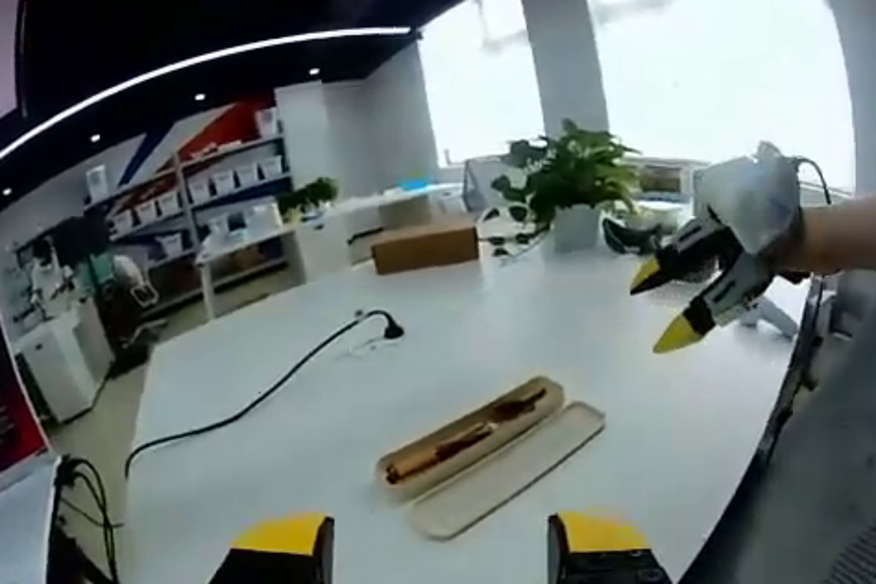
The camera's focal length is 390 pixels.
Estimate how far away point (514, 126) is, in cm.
332.2
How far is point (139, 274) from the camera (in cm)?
333.9
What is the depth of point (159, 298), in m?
4.412
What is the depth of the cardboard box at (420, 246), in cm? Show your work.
Actual size ≈ 29.6 cm
Edges: (372, 253), (476, 238)
Apparent size = √((476 − 372)² + (253 − 238)²) = 105 px
Distance = focal length × actual size / apparent size = 390 × 29.6 / 105 = 109.9 cm
